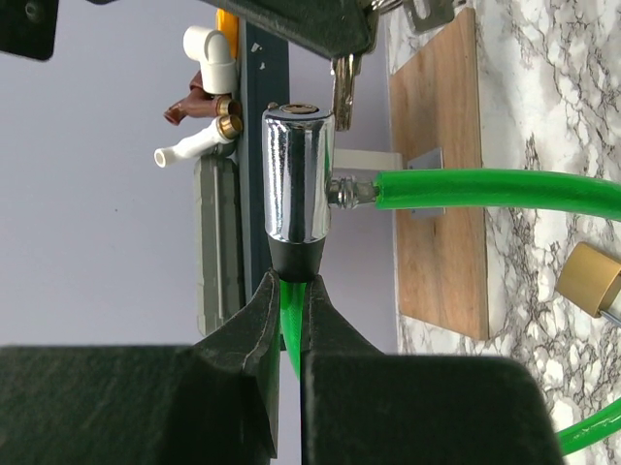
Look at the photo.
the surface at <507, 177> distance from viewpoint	11.9 centimetres
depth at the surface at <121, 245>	61.8 centimetres
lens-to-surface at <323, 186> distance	11.6 centimetres
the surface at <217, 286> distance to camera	39.2 centimetres
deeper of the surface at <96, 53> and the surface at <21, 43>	the surface at <96, 53>
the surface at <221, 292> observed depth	39.0 centimetres
